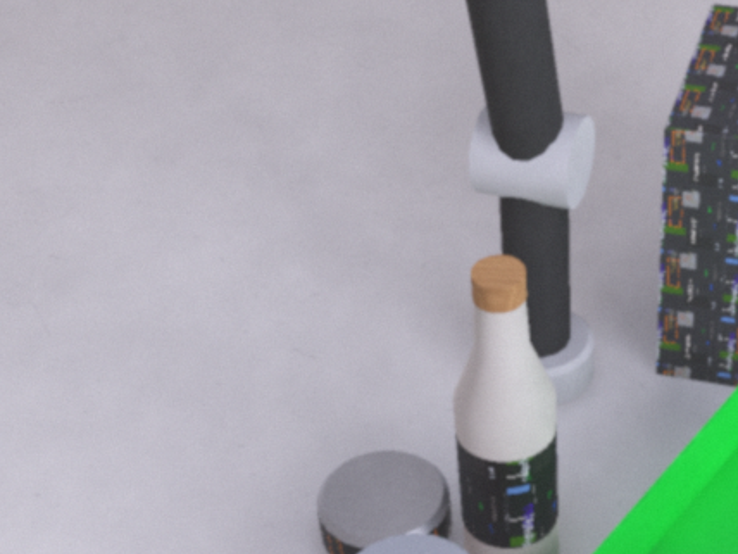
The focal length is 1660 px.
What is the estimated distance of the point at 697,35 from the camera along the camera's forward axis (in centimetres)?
151.1

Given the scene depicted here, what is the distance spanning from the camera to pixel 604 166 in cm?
136.5

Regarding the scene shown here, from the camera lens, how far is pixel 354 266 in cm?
129.1

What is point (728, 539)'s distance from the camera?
3.398 ft

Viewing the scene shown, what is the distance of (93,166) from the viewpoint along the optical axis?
1.429 metres

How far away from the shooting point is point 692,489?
1.057 m

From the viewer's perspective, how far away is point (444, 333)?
1.220m
